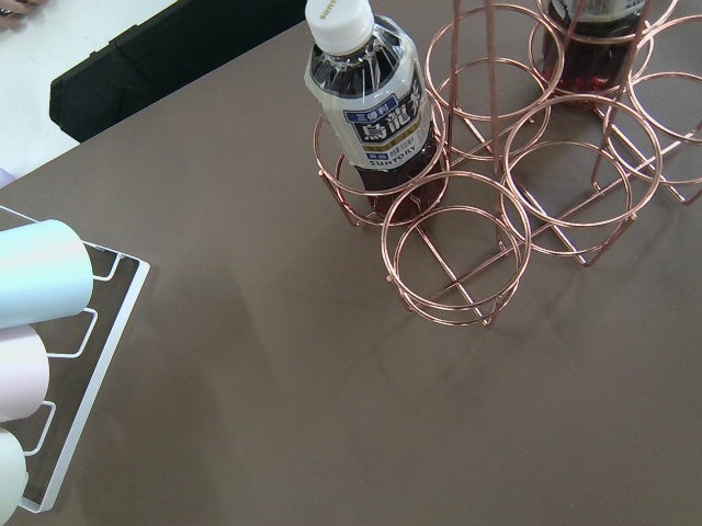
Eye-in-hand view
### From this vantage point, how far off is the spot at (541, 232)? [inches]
That's 16.0 in.

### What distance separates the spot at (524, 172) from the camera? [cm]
Roughly 42.1 cm.

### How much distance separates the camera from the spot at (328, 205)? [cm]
I'd estimate 45.1 cm.

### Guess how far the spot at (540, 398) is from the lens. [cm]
Somewhere near 37.4 cm.

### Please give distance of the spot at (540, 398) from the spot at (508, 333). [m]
0.052 m

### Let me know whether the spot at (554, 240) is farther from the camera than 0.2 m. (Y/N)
Y

